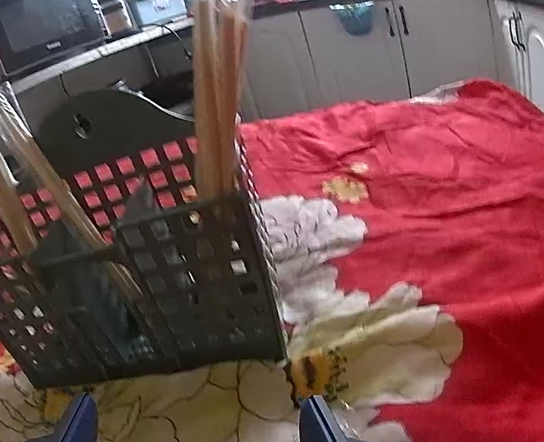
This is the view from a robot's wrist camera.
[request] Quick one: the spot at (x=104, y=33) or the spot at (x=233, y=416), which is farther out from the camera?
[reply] the spot at (x=104, y=33)
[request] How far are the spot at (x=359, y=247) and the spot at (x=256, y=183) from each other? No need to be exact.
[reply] ~6 inches
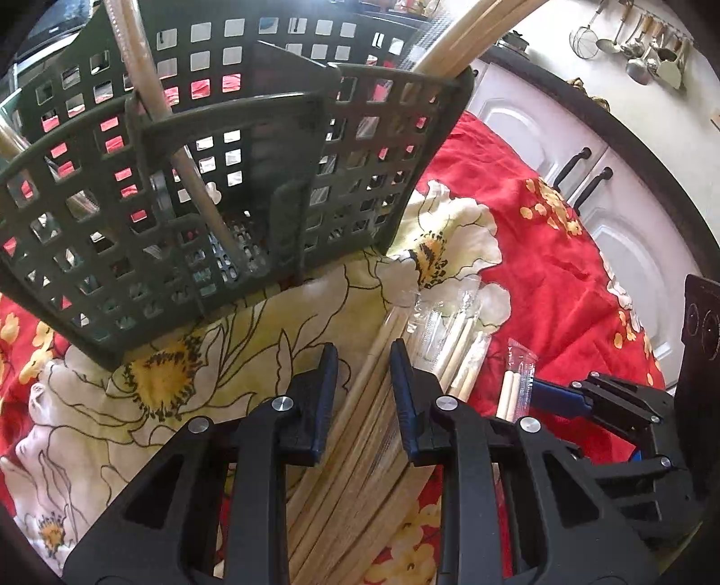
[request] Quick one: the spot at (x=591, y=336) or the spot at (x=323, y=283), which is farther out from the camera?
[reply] the spot at (x=591, y=336)
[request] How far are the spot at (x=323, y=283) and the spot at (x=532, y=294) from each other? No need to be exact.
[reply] ~6 inches
